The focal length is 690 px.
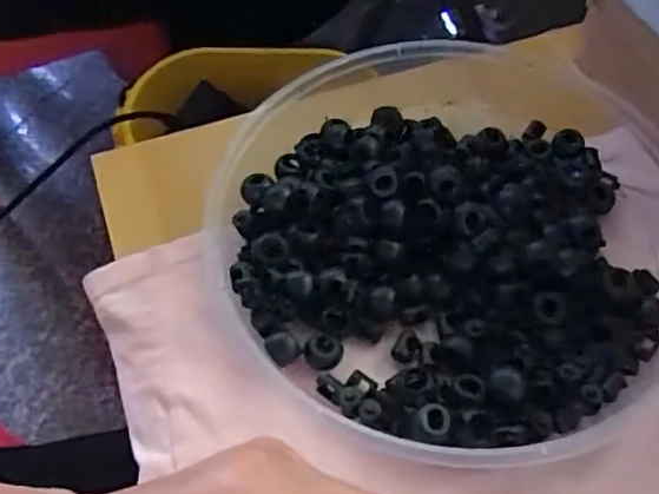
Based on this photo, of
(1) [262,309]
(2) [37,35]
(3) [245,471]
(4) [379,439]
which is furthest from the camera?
(2) [37,35]

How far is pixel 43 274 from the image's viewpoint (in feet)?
3.182

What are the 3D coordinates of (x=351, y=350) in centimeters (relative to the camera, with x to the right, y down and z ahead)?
(1.1, 4.8, 32.5)

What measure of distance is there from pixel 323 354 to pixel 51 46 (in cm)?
60.8

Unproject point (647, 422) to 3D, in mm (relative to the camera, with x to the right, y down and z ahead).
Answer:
(140, 77, 299)

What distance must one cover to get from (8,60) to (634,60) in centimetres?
65.9

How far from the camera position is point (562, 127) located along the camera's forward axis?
391mm

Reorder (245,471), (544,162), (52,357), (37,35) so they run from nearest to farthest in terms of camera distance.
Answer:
(245,471) → (544,162) → (37,35) → (52,357)

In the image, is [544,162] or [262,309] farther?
[544,162]

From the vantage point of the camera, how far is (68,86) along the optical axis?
1.215 metres

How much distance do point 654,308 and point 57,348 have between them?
0.778 m

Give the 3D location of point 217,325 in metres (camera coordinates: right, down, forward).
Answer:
(-0.053, 0.038, 0.335)

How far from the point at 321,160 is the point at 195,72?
1.075 feet

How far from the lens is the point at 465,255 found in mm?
329

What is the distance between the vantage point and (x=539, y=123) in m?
0.393

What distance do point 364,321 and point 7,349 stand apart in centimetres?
71.9

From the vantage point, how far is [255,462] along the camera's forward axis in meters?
0.209

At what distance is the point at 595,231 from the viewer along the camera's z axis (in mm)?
344

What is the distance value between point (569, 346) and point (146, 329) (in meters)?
0.198

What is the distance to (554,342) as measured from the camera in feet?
1.011

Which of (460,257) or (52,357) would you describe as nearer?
(460,257)

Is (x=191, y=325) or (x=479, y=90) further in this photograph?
(x=479, y=90)

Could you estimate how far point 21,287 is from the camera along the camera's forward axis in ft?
3.134
